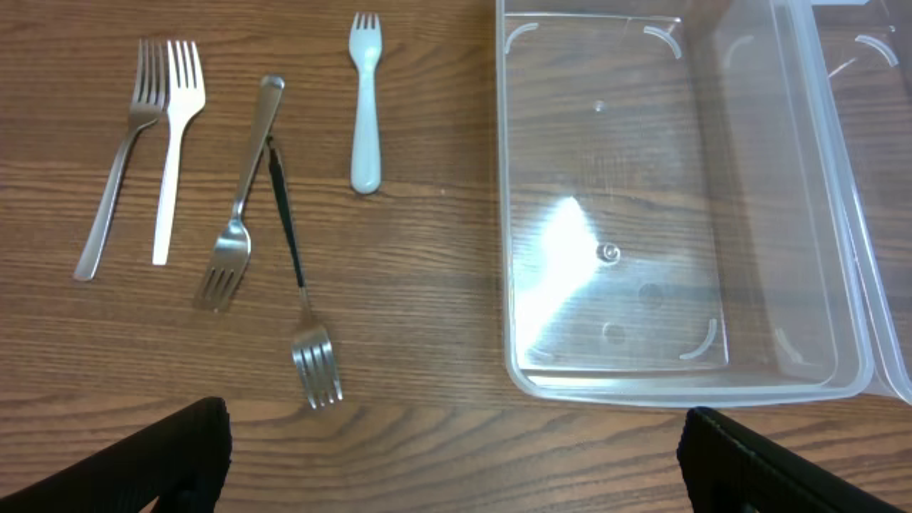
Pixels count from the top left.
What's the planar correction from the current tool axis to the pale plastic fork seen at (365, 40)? It's 7.3 cm left and 6.6 cm up in the gripper's frame.
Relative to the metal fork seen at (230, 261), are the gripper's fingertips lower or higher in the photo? The gripper's fingertips are lower in the photo.
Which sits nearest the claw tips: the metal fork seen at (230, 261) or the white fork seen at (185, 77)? The metal fork — that one's closer.
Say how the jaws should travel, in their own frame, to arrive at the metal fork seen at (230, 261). In the end effector's own frame, reaching the metal fork seen at (230, 261) takes a move of 15.9 cm left, 7.3 cm down and 21.9 cm forward.
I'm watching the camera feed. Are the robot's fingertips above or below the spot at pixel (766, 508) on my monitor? In the picture, the robot's fingertips are above the spot at pixel (766, 508).
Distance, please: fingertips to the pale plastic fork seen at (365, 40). Around 34.9 cm, I'd say.
